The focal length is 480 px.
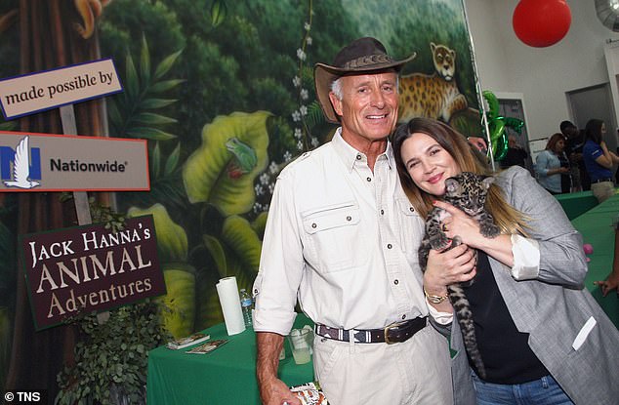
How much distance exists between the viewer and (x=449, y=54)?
7465mm

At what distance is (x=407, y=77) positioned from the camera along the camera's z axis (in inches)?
254

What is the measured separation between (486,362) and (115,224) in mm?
2458

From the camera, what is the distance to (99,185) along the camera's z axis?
3148 mm

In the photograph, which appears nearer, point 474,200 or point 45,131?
point 474,200

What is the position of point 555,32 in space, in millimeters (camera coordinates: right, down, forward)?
(3467, -2399, 6820)

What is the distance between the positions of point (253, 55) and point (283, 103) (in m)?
0.50

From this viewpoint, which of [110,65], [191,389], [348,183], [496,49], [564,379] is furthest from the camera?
[496,49]

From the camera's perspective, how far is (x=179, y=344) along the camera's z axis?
117 inches

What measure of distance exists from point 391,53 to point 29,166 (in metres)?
4.69

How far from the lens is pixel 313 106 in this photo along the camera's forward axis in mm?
4695

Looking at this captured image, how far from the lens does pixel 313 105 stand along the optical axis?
4699 mm

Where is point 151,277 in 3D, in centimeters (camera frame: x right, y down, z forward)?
(-109, 52, 335)

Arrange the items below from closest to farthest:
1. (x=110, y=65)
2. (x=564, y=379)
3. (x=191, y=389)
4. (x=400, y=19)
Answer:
(x=564, y=379) → (x=191, y=389) → (x=110, y=65) → (x=400, y=19)

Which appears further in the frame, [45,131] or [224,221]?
[224,221]

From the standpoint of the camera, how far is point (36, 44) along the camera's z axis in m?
3.01

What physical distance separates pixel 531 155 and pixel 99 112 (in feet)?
34.1

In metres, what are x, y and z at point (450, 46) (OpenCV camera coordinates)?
(2.20, -2.43, 7.52)

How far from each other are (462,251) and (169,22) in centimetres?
304

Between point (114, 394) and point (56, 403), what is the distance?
1.25 ft

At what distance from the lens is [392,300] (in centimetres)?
162

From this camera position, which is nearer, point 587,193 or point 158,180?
point 158,180

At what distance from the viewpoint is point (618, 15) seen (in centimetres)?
691
